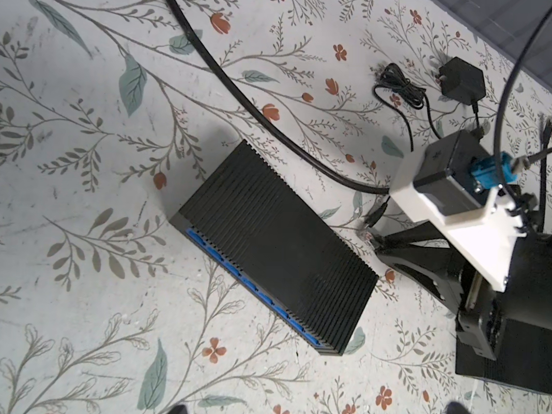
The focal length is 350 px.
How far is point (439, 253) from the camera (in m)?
0.249
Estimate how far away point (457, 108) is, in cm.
42.3
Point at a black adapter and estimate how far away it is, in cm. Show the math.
Pixel: (462, 78)
Endpoints: (438, 70), (486, 94)
Span in the image = √((486 - 438)² + (94 - 70)²) = 54 px
Physical span ≈ 6.1 cm
Distance from the camera = focal length × physical span / span in the image = 350 × 6.1 / 54 = 39.5 cm
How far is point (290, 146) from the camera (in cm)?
27.9
